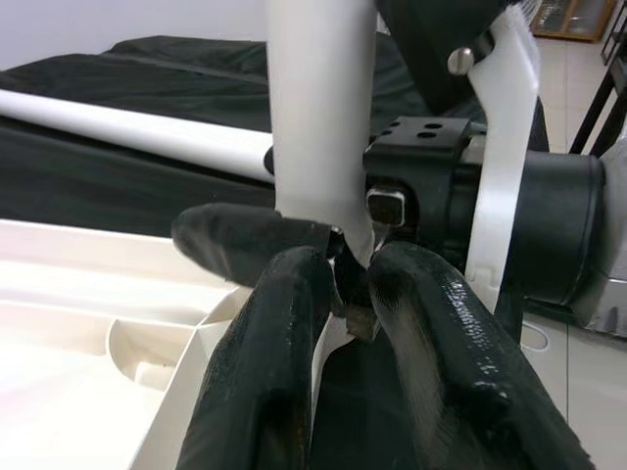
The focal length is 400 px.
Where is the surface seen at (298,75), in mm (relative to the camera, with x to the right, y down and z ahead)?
(-6, -50, 122)

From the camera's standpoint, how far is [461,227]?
112 mm

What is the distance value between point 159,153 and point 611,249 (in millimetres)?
400

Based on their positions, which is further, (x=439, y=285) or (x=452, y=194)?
(x=452, y=194)

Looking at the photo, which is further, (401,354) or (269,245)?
(269,245)

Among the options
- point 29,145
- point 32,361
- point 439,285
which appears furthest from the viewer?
point 29,145

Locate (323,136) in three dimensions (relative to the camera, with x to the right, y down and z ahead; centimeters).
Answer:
(0.2, -3.2, 12.8)

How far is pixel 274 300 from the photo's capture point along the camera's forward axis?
6.9 cm

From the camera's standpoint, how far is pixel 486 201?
0.328 ft

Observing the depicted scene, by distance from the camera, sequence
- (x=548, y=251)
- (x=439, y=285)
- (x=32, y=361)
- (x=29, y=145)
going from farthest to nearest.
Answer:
(x=29, y=145), (x=32, y=361), (x=548, y=251), (x=439, y=285)

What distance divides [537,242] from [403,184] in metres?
0.04

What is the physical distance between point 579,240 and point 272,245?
0.08 meters

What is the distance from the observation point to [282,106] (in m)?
0.13

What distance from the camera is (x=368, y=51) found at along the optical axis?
12.2 cm

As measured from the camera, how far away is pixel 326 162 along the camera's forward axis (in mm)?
132

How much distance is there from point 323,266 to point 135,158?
1.236 feet

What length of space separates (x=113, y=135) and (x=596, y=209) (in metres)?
0.44

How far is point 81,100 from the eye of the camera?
0.50 m

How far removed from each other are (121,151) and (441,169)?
39.4cm

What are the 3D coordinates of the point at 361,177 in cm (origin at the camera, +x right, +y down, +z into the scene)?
(1.5, -2.0, 13.6)

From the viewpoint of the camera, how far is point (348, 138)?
12.9 centimetres

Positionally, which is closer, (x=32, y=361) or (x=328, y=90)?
(x=328, y=90)

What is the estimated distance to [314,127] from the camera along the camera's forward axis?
127mm
